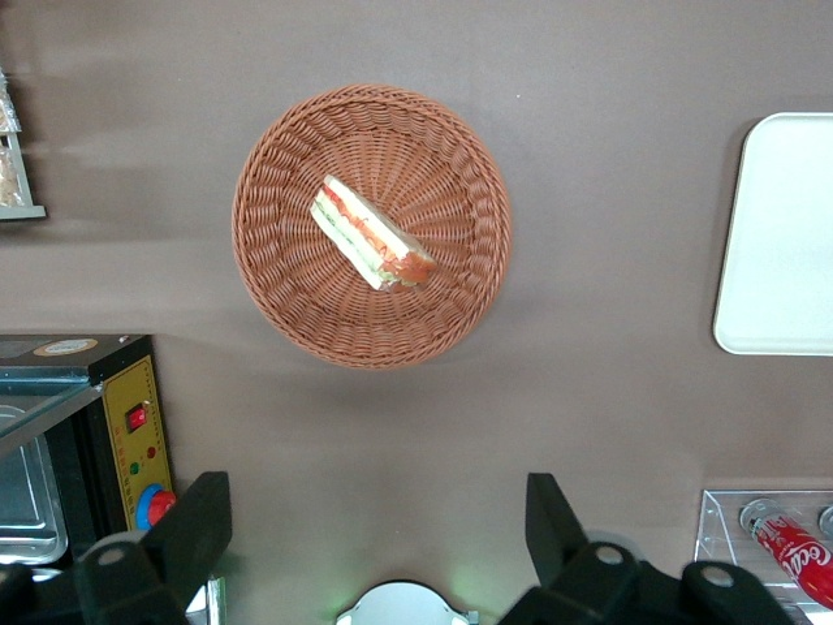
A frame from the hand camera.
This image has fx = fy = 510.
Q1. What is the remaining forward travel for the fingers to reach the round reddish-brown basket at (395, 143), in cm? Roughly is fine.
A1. 41 cm

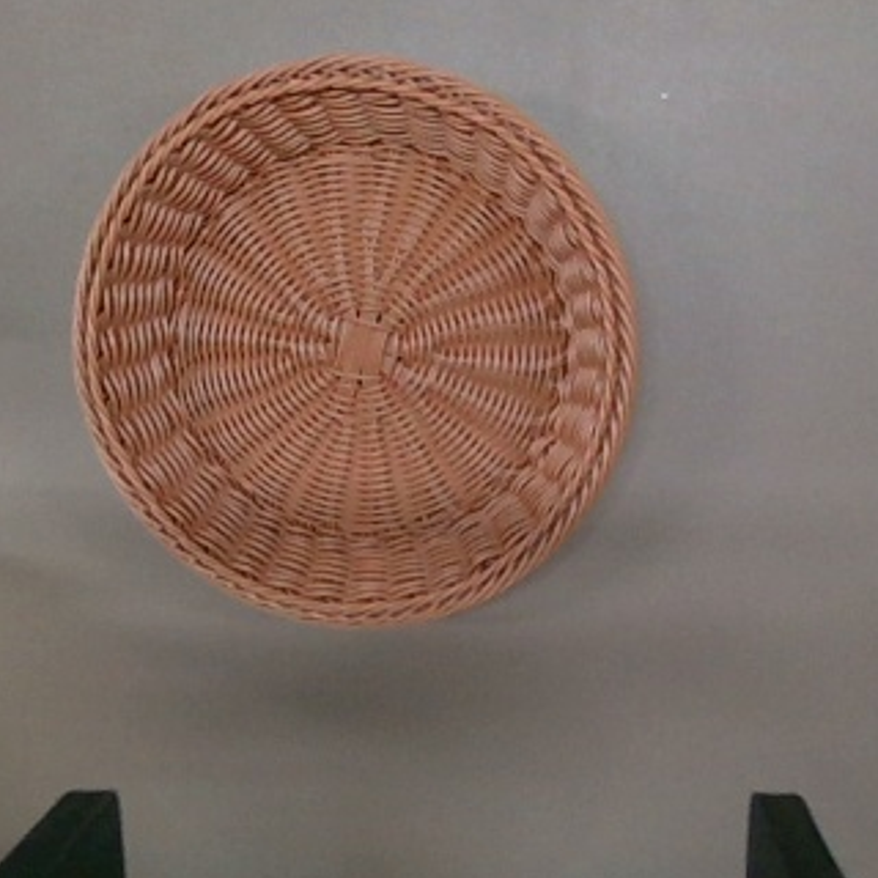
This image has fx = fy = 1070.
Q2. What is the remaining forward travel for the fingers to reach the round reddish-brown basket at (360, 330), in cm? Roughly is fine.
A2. 44 cm

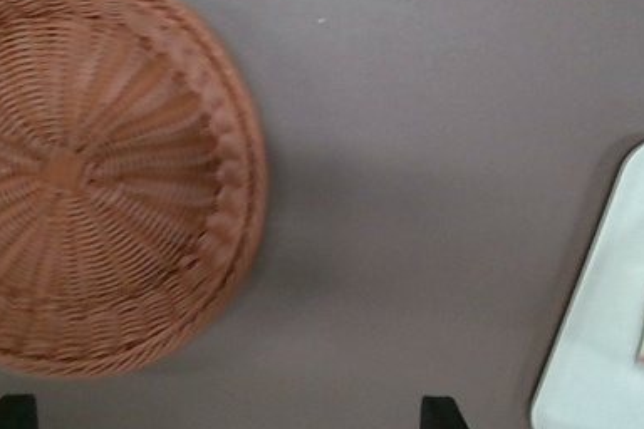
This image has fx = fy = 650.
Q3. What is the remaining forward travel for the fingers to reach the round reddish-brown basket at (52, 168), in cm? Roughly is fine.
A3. 32 cm

